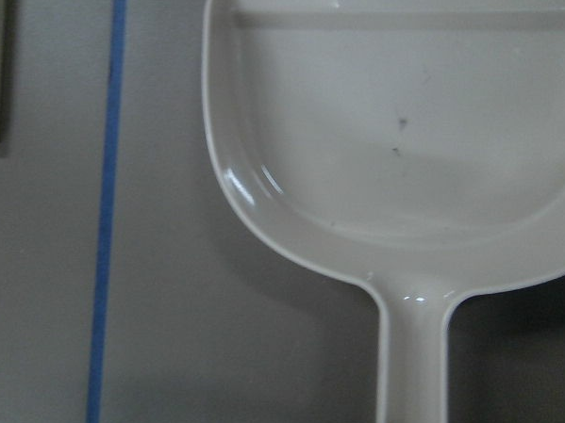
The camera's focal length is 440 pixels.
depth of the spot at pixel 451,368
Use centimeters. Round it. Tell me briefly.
Its depth is about 26 centimetres.

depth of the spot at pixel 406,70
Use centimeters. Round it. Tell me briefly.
Its depth is about 26 centimetres.

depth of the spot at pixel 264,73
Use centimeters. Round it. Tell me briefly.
Its depth is about 27 centimetres.

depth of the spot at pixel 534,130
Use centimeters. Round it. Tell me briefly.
Its depth is about 24 centimetres.

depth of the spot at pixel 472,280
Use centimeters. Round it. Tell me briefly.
Its depth is about 24 centimetres.

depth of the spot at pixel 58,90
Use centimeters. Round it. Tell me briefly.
Its depth is about 30 centimetres.

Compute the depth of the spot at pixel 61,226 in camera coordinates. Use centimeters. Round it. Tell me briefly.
Its depth is about 30 centimetres.

